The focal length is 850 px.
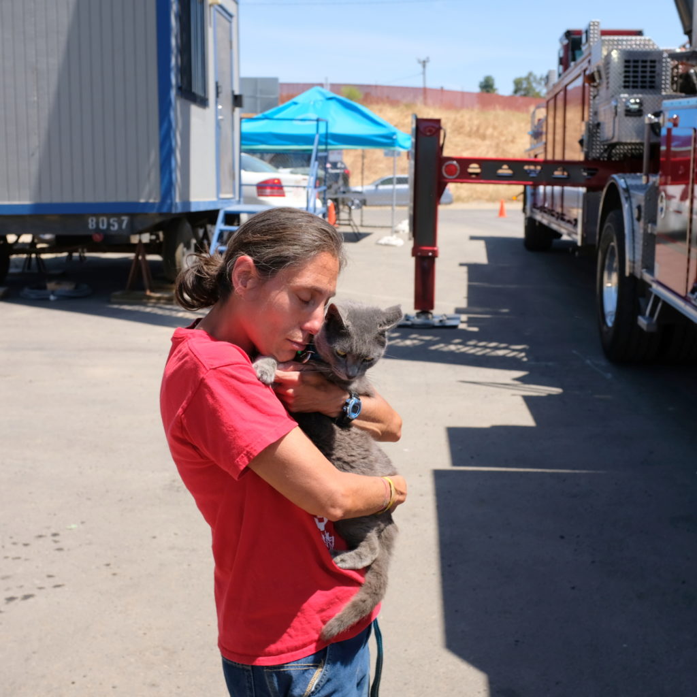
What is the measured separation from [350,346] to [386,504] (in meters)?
0.61

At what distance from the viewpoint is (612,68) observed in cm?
823

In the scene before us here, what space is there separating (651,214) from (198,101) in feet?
22.0

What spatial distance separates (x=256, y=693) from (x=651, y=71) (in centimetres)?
767

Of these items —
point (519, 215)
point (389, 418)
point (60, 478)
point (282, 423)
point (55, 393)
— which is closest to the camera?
point (282, 423)

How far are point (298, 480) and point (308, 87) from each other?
58719 millimetres

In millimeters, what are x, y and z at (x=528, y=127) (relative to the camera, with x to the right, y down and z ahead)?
(12874, -15794, 60906)

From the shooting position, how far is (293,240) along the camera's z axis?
5.86 ft

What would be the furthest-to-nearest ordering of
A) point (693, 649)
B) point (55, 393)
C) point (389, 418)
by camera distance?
point (55, 393)
point (693, 649)
point (389, 418)

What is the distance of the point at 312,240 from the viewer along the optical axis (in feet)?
5.95

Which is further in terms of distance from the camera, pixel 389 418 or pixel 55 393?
pixel 55 393

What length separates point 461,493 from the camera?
16.0 feet

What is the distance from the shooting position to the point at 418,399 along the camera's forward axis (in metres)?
6.74

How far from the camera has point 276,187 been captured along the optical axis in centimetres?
1648

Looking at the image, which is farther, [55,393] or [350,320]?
[55,393]

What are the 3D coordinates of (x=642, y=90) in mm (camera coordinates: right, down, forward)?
(2808, -2458, 8125)

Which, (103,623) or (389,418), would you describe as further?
(103,623)

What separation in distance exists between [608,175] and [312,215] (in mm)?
7786

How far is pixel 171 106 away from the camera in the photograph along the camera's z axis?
1002cm

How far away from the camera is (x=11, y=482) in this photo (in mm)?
4953

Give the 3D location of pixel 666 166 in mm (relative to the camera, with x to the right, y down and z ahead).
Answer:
(2295, -1316, 6156)

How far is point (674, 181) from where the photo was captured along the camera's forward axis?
19.5 feet

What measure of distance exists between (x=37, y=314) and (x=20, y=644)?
288 inches
